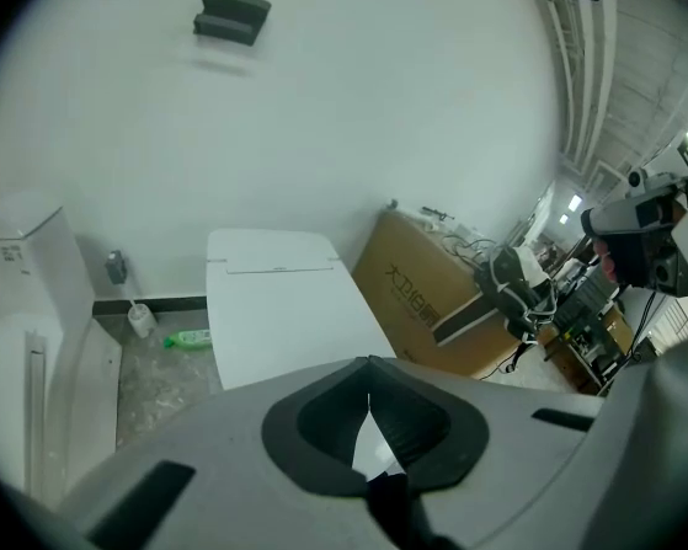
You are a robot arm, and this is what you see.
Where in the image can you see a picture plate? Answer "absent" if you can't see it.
absent

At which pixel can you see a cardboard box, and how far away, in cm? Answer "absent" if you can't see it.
(424, 302), 73.1 cm

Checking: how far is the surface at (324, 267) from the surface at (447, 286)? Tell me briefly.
Around 45.9 cm, point to point.

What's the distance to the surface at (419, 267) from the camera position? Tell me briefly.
Around 74.4 cm.

